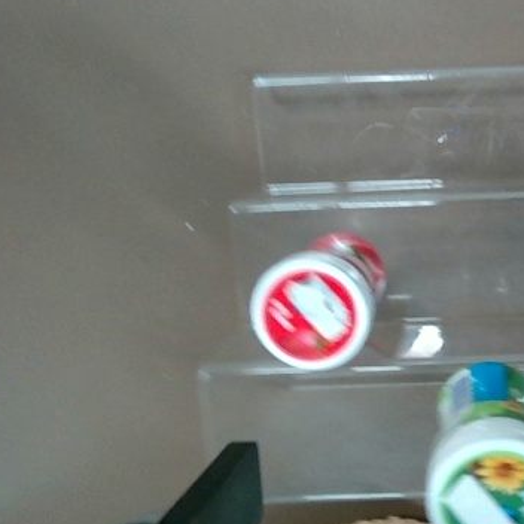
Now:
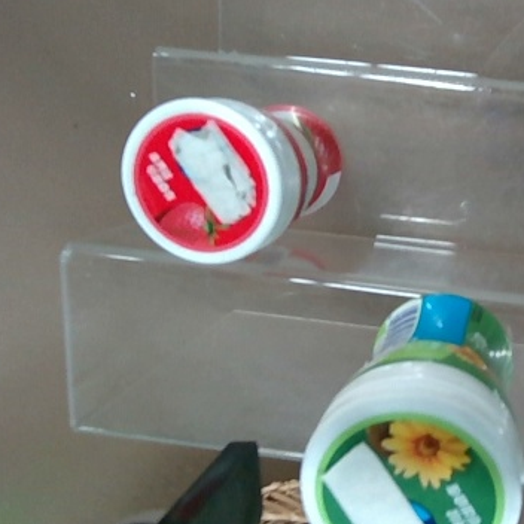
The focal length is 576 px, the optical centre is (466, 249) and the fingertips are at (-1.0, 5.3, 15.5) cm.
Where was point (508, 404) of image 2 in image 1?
out of view
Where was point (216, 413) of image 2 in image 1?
[327, 472]
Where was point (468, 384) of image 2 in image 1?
[521, 427]
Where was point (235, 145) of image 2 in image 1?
[331, 286]
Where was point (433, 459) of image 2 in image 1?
[510, 476]
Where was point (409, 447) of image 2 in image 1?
[493, 471]
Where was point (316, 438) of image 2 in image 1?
[436, 475]
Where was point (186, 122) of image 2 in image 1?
[295, 276]
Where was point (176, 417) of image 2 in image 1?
[297, 481]
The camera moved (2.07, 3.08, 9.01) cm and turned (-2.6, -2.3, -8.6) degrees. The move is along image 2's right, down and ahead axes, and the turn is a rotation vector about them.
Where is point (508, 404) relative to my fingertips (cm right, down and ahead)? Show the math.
Same point in image 1: out of view, so can't triangulate
Depth ≈ 15.4 cm
Right of the camera = (x − centre x) × depth / focal length = (508 − 466) × 15.4 / 576 = 1.1 cm
Down from the camera = (y − centre y) × depth / focal length = (404 − 249) × 15.4 / 576 = 4.1 cm
From the fingertips = (right, down, depth) − fingertips = (1.1, 4.1, 15.4) − (-1.0, 5.3, 15.5) = (2.1, -1.2, -0.1) cm
Between the fingers? maybe
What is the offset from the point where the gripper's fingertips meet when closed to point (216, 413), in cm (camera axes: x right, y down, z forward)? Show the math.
Same point in image 1: (327, 472)
Lens distortion: small
Corrected for the turn = (327, 472) rotated by (2.6, 2.3, 8.6) degrees = (324, 420)
Shift in x = 324 − 216 = 108 px
Pixels from centre = 324 − 466 = -142 px
Depth = (focal length × move right − pixels from centre × move ahead) / shift = (576 × 2.07 − (-142) × 9.01) / 108 = (1192.32 − (-1279.42)) / 108 = 2471.74 / 108 = 22.9 cm
Right of the camera = (x − centre x) × depth / focal length = (216 − 466) × 22.9 / 576 = -9.9 cm
Down from the camera = (y − centre y) × depth / focal length = (413 − 249) × 22.9 / 576 = 6.5 cm
From the fingertips = (right, down, depth) − fingertips = (-9.9, 6.5, 22.9) − (-1.0, 5.3, 15.5) = (-8.9, 1.2, 7.4) cm
Between the fingers? no
